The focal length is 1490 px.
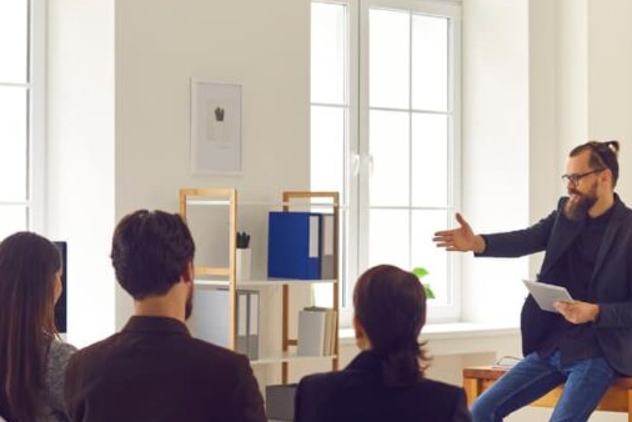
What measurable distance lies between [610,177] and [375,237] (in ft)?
8.78

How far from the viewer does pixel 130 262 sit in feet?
11.0

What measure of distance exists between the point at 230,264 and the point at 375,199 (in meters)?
1.88

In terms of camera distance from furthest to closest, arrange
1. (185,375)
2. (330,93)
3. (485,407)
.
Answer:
(330,93) → (485,407) → (185,375)

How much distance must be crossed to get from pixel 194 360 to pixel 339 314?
365cm

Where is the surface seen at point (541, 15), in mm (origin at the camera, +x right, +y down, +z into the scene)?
(1229, -1065, 8202)

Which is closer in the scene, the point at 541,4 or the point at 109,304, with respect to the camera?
the point at 109,304

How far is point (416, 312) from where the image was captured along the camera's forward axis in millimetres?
3137

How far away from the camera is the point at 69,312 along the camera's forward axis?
21.3 ft

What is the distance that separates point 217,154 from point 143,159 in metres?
0.37

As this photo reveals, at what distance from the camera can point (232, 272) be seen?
20.0 feet

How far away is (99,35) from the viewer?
638 centimetres

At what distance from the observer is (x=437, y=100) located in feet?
27.4

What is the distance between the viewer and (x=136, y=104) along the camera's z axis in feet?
20.9

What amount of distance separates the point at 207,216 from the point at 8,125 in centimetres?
96

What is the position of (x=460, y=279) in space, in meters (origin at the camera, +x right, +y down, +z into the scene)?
(0.81, 0.38, 8.36)

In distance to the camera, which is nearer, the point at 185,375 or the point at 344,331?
the point at 185,375

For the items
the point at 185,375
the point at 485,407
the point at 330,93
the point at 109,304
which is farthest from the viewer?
the point at 330,93

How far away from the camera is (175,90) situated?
6.50m

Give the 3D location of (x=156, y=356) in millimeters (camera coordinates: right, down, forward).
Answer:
(-344, 314, 3211)

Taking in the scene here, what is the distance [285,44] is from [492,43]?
1806 mm

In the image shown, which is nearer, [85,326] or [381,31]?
[85,326]

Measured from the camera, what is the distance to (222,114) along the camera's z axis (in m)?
6.63
